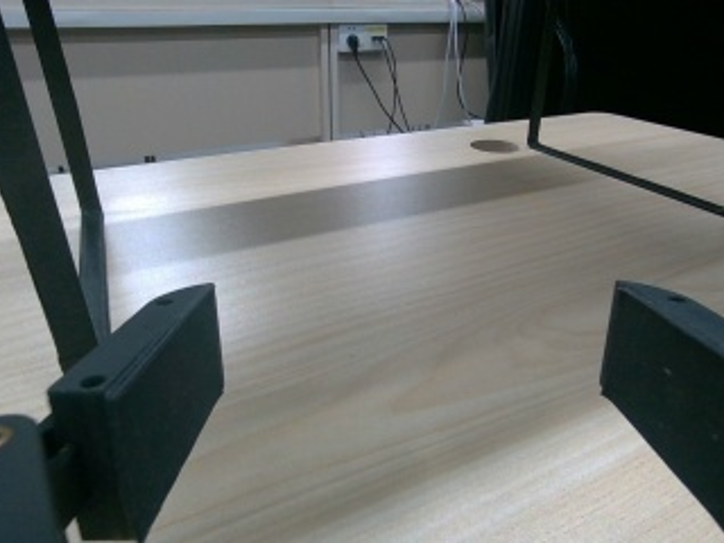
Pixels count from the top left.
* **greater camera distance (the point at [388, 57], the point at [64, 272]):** the point at [388, 57]
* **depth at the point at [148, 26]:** 47.0 inches
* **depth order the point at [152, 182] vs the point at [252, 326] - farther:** the point at [152, 182]
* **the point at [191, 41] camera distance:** 49.4 inches
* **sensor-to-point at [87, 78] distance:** 47.1 inches
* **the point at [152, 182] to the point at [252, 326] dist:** 7.2 inches
